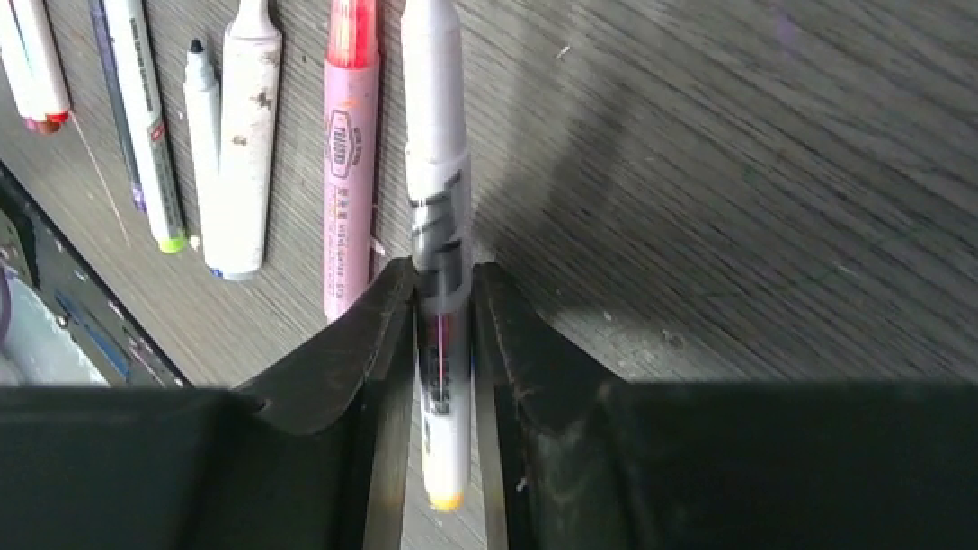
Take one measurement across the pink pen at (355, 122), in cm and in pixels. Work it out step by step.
Actual size ≈ 1.1 cm
Endpoints: (325, 122), (377, 123)
Size in pixels = √((377 - 325)² + (123 - 122)²) = 52 px
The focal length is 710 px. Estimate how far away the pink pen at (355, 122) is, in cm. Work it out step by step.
Depth = focal length × actual size / size in pixels = 710 × 1.1 / 52 = 15.0 cm
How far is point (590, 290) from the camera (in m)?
0.13
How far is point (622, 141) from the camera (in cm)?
11.4
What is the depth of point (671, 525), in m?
0.03
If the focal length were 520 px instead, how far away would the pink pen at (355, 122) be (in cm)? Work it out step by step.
Depth = focal length × actual size / size in pixels = 520 × 1.1 / 52 = 11.0 cm
